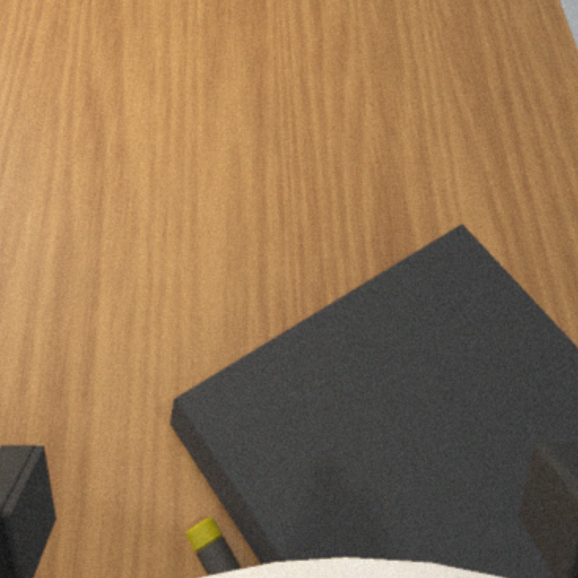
**Question:** Pixel (433, 292) — depth? I need it in cm.
**Answer:** Its depth is about 27 cm.

**Question:** Is distance camera to pixel (509, 355) smaller than 15 cm? Write 1 for yes and 0 for no.
**Answer:** 0

**Question:** Is pixel (477, 167) more remote from the camera than pixel (118, 303)? Write 1 for yes and 0 for no.
**Answer:** 1

**Question:** How far does the camera sit from the box at (410, 422)? I need it in cm.
**Answer:** The camera is 24 cm from the box at (410, 422).

**Question:** Can you estimate how far the box at (410, 422) is from pixel (408, 358)? I need it in cm.
**Answer:** Around 3 cm, point to point.

**Question:** What depth would a depth sensor at the camera report for pixel (407, 306)? I need it in cm.
**Answer:** Depth: 27 cm.

